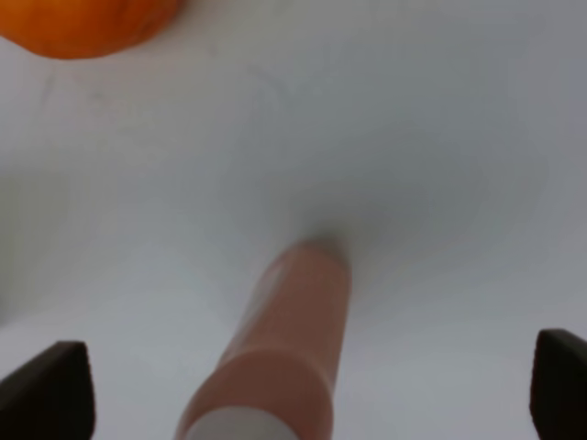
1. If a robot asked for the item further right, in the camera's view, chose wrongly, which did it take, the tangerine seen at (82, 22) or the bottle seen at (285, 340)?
the tangerine
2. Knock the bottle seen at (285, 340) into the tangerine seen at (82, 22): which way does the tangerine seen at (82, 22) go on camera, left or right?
left
